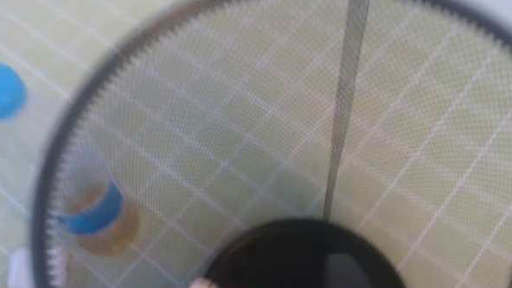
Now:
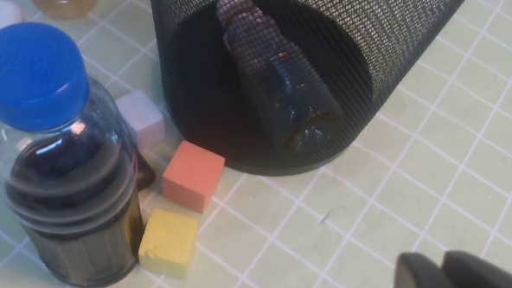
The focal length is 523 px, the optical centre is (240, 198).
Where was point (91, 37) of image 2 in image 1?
[131, 273]
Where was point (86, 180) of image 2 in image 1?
out of view
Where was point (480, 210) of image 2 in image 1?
out of view
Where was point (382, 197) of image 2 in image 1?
out of view
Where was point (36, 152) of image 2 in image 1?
out of view
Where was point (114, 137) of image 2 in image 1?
out of view
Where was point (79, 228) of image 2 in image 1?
out of view
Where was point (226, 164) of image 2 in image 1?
out of view
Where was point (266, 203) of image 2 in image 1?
out of view
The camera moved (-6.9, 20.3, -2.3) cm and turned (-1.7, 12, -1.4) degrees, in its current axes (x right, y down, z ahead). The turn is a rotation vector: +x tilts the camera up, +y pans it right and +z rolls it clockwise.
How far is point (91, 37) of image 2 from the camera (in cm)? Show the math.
Match in image 1: (131, 273)
Lens distortion: small
Without the rotation = (131, 273) rotated by (1.7, -12, 1.4) degrees = (9, 258)
Shift in y = 258 − 37 = 221 px
Pixels from centre = 258 − 198 = 60 px
Depth = (focal length × move down − pixels from centre × move ahead) / shift = (523 × 20.3 − 60 × (-2.3)) / 221 = (10616.9 − (-138)) / 221 = 10754.9 / 221 = 48.7 cm
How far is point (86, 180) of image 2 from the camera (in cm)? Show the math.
Match in image 1: out of view, so can't triangulate
Depth by eye ≈ 25.8 cm
